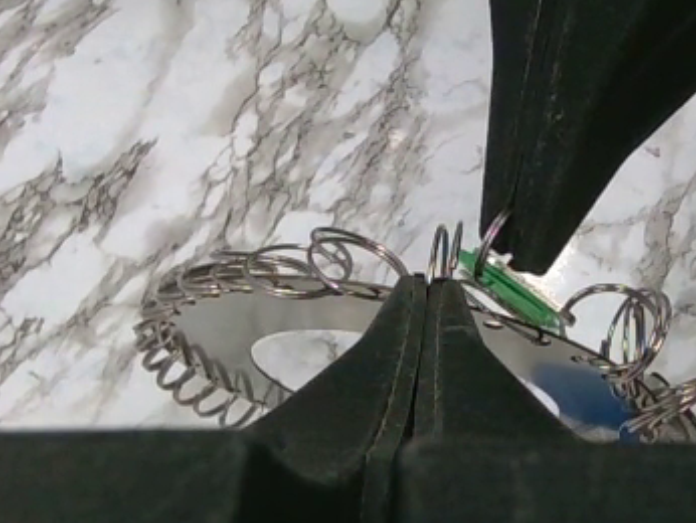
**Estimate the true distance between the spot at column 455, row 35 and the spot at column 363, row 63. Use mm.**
around 64 mm

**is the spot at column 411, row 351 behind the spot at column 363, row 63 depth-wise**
no

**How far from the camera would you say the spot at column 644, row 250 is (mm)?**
around 415 mm

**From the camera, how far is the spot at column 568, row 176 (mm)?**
around 127 mm

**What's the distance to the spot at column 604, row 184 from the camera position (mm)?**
around 142 mm

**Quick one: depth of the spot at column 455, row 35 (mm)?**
around 502 mm

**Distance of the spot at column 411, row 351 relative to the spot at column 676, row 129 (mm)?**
around 398 mm

